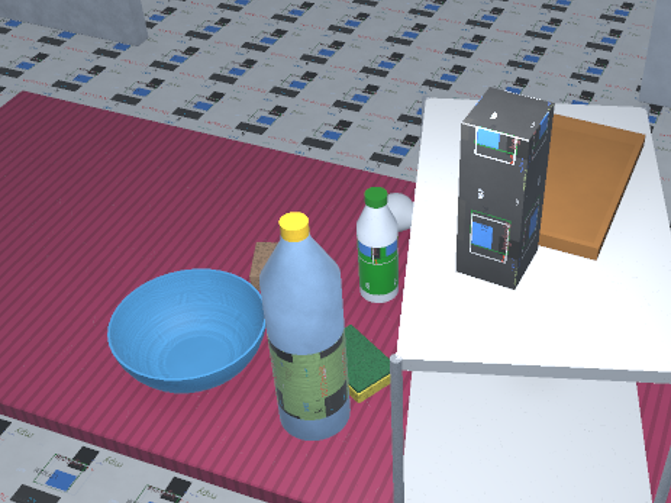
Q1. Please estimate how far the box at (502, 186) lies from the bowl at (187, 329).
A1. Estimated: 1.9 feet.

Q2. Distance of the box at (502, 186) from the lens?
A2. Depth: 2.9 feet.

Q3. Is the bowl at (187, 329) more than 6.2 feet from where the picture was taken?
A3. Nope.

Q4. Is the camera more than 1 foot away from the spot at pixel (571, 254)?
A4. Yep.

